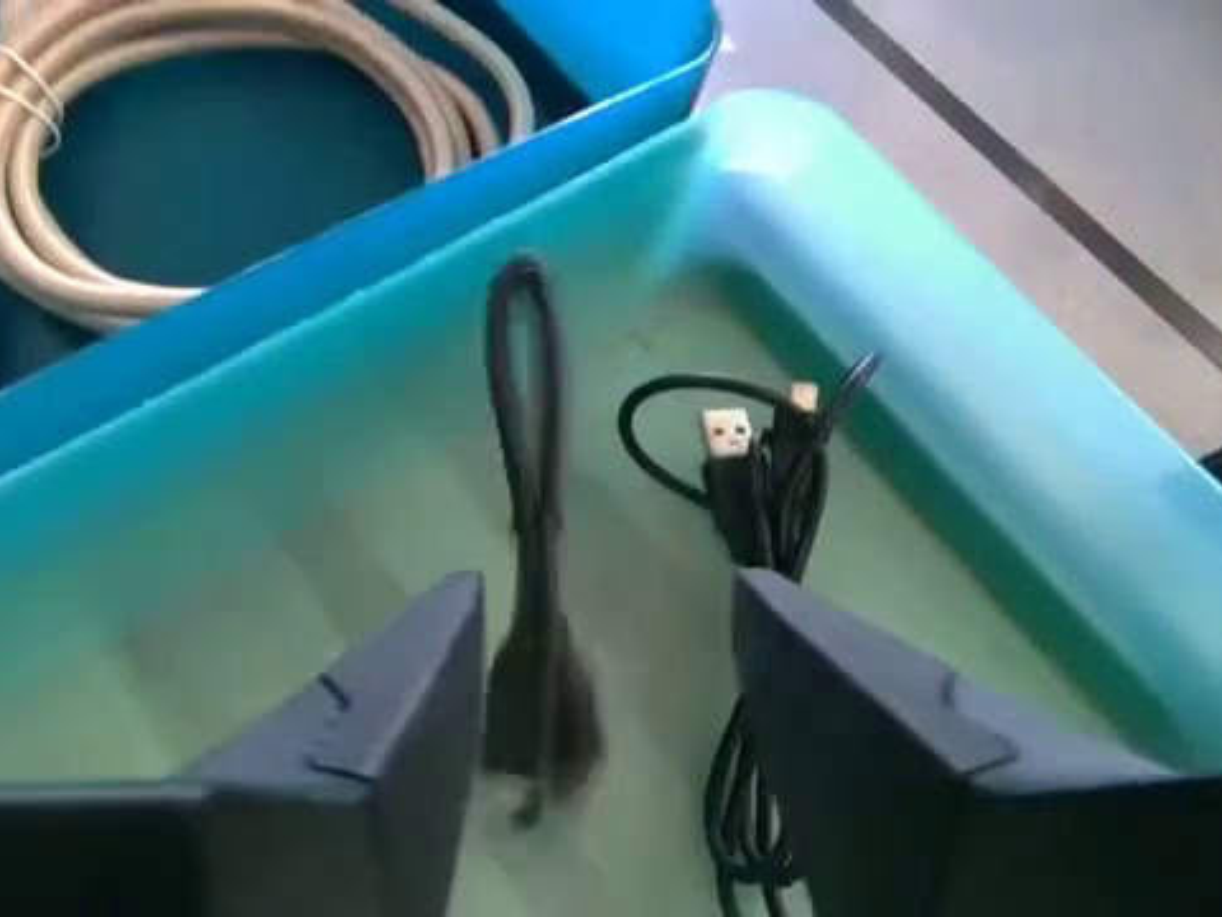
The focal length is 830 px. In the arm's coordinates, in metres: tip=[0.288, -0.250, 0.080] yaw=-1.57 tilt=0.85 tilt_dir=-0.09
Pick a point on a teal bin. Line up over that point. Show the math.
Teal bin: at (49, 638)
Going straight down, the gripper lands at: (552, 715)
Offset right in the picture: about -0.113 m
Offset up in the picture: about 0.015 m
Picture right, in the arm's axes = (cos(yaw), sin(yaw)) = (cos(-1.57), sin(-1.57)) = (0.001, -1.000)
Picture up, in the arm's axes = (-sin(yaw), cos(yaw)) = (1.000, 0.001)
Move = offset right * picture right + offset up * picture up = -0.113 * (0.001, -1.000) + 0.015 * (1.000, 0.001) = (0.015, 0.113) m
Goal = tip + move = (0.288, -0.250) + (0.015, 0.113) = (0.303, -0.137) m
Distance to move = sqrt(0.015^2 + 0.113^2) = 0.114 m
Lined up before the move (within 0.02 m)? 0.114 >= 0.02, so no
